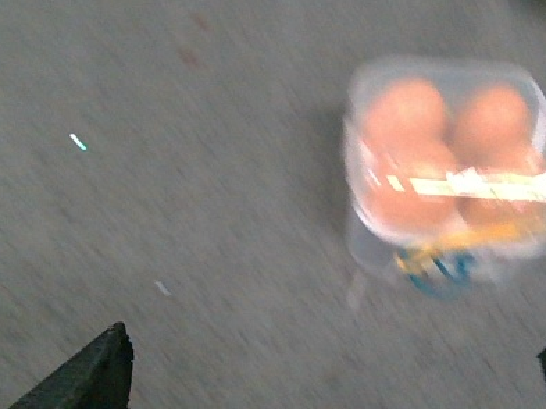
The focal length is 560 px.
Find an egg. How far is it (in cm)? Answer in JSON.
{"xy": [492, 123], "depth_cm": 27.1}
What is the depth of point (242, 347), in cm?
24.5
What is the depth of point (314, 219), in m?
0.296
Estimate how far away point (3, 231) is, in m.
0.275
